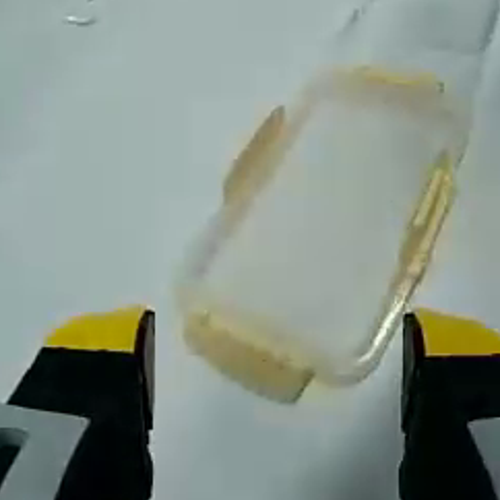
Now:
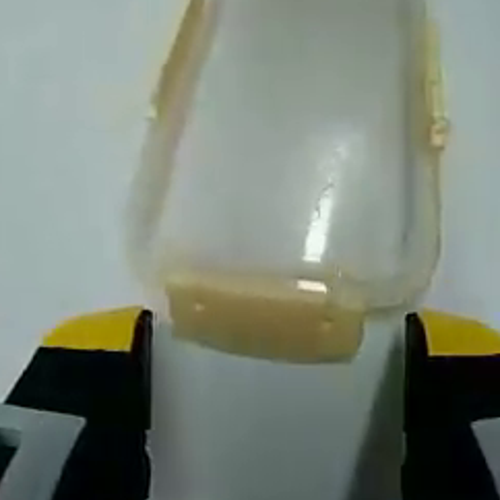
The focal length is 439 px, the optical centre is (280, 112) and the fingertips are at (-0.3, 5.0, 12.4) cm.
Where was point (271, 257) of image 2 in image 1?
[270, 316]
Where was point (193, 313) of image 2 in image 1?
[201, 337]
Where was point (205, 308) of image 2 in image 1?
[210, 336]
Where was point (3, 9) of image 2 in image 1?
[146, 74]
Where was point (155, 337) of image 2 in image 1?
[161, 343]
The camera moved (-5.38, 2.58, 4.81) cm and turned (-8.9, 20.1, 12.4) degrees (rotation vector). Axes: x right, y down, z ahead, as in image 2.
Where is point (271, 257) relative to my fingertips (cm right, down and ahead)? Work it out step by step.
Match in image 1: (270, 316)
Lens distortion: large, but it mostly cancels out here
With the camera's turn undone = (270, 316) rotated by (8.9, -20.1, -12.4) degrees = (153, 261)
Disparity in x = 153 - 271 = -118 px
Pixels from centre = 153 - 280 = -127 px
Depth = (focal length * move right - pixels from centre * move ahead) / disparity = (439 * (-5.38) - (-127) * 4.81) / (-118) = (-2361.82 - (-610.87)) / (-118) = -1750.95 / (-118) = 14.8 cm
Right of the camera: about -0.3 cm
Down from the camera: about 5.1 cm
From the fingertips = (right, down, depth) - fingertips = (-0.3, 5.1, 14.8) - (-0.3, 5.0, 12.4) = (0.0, 0.1, 2.4) cm
Between the fingers? no
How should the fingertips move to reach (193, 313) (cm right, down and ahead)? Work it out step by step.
Match in image 1: (201, 337)
Lens distortion: large, but it mostly cancels out here
With the camera's turn undone = (201, 337) rotated by (8.9, -20.1, -12.4) degrees = (86, 305)
Disparity in x = 86 - 193 = -107 px
Pixels from centre = 86 - 280 = -194 px
Depth = (focal length * move right - pixels from centre * move ahead) / disparity = (439 * (-5.38) - (-194) * 4.81) / (-107) = (-2361.82 - (-933.14)) / (-107) = -1428.68 / (-107) = 13.4 cm
Right of the camera: about -2.9 cm
Down from the camera: about 6.7 cm
From the fingertips = (right, down, depth) - fingertips = (-2.9, 6.7, 13.4) - (-0.3, 5.0, 12.4) = (-2.6, 1.7, 1.0) cm
Between the fingers? maybe
